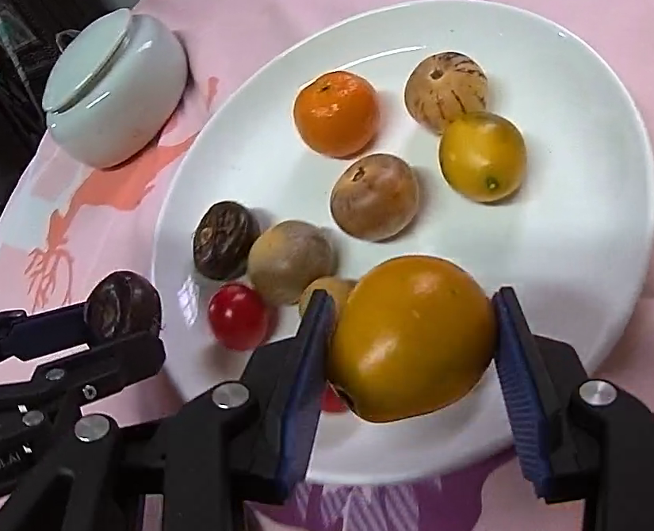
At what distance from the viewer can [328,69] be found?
284 mm

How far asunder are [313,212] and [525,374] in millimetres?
189

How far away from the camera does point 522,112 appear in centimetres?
21.9

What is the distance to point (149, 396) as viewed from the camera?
0.266 metres

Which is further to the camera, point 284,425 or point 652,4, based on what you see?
point 652,4

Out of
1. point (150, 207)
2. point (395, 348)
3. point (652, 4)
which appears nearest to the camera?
point (395, 348)

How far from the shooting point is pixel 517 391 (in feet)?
0.294

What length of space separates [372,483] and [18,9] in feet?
4.807

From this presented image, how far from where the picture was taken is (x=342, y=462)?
17.8cm

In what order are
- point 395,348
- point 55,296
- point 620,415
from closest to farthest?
point 620,415 < point 395,348 < point 55,296

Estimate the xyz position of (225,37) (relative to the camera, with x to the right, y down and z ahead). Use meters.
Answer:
(-0.091, -0.184, 0.369)

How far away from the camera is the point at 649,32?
0.197 metres

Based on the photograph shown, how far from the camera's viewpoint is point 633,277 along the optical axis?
0.144 m

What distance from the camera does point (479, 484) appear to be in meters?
0.175

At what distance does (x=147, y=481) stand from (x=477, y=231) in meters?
0.178

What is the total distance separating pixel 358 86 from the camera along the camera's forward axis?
0.779 ft

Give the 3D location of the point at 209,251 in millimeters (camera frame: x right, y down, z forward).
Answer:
(-62, -6, 254)

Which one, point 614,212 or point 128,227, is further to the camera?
point 128,227

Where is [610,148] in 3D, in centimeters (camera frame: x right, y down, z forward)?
(12.0, -4.7, 17.8)

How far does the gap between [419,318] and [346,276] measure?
0.136m

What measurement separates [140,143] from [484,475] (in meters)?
0.337

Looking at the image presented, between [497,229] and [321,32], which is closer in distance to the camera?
[497,229]

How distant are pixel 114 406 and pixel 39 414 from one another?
172 mm
